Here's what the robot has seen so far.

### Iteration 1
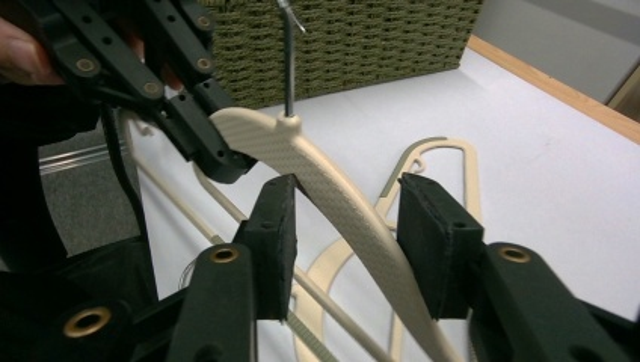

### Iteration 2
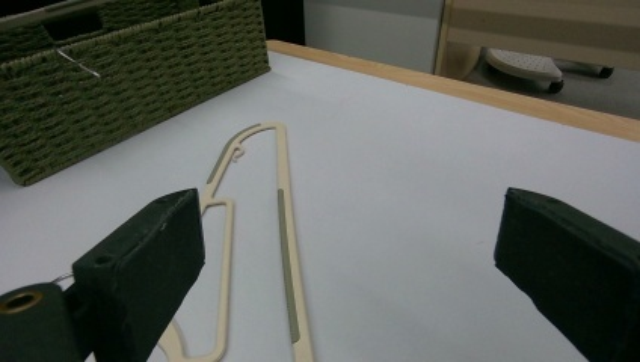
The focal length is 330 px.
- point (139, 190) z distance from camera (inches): 13.4
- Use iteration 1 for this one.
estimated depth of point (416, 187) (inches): 3.8
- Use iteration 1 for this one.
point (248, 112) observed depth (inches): 5.2
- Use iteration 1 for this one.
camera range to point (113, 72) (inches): 5.2
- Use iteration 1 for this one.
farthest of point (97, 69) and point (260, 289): point (97, 69)
